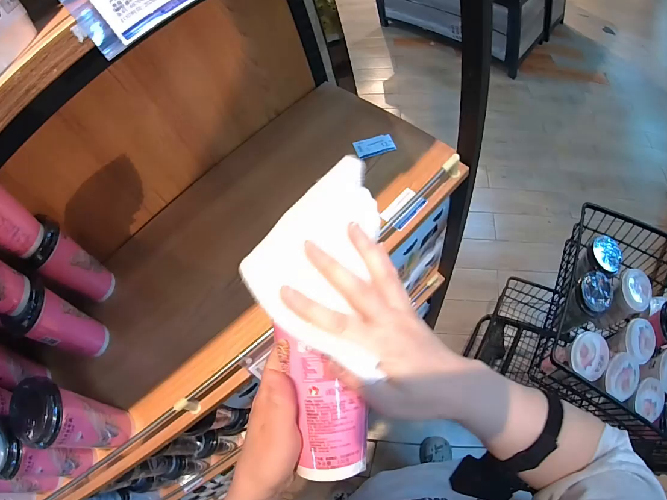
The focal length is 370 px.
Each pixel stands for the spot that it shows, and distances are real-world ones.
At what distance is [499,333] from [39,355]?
1541 mm

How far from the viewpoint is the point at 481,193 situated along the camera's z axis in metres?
1.989

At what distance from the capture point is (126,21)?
0.118 m

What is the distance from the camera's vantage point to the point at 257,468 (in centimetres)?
23.7

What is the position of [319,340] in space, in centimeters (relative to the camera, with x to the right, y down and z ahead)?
(-0.8, 5.6, 22.7)

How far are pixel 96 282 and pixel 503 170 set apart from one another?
216.2 centimetres

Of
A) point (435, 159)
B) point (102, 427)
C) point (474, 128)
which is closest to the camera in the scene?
point (102, 427)

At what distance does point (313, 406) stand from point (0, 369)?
1.663ft

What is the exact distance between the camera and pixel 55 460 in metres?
0.327

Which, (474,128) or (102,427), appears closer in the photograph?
(102,427)

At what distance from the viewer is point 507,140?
2.208 m

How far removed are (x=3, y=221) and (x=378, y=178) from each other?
549 mm

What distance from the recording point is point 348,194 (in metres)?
0.272

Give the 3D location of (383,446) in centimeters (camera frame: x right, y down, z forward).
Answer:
(24.1, 80.0, 137.4)

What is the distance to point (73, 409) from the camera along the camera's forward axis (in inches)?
12.43

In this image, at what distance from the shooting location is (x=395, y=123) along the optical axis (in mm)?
622

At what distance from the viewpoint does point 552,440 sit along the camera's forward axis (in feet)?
0.792

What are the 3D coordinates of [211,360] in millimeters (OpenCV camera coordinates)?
(-162, 153, 471)

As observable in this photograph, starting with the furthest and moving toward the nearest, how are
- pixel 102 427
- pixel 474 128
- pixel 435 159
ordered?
pixel 435 159
pixel 474 128
pixel 102 427

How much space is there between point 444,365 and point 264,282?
0.143m

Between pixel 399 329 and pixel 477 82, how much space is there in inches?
13.59
